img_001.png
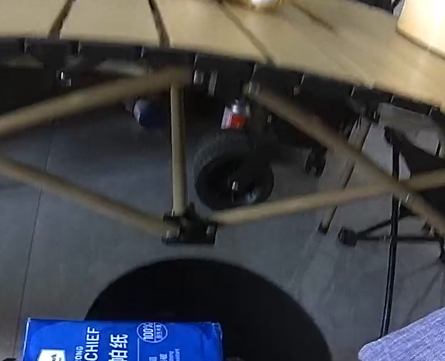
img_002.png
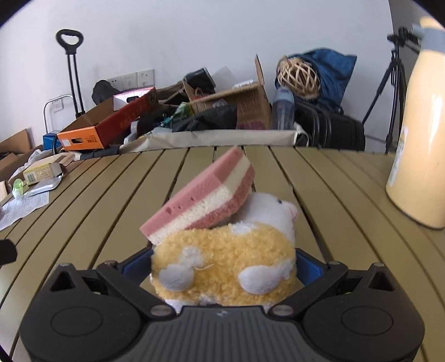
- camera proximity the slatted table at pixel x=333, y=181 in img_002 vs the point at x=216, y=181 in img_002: The point at x=216, y=181 in img_002
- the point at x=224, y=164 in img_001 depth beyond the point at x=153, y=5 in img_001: 0.575 m
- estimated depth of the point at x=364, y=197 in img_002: 0.257 m
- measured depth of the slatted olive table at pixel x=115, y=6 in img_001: 0.288 m
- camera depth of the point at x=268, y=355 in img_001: 0.427 m
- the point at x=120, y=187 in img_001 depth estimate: 0.946 m
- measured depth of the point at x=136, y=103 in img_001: 1.209 m
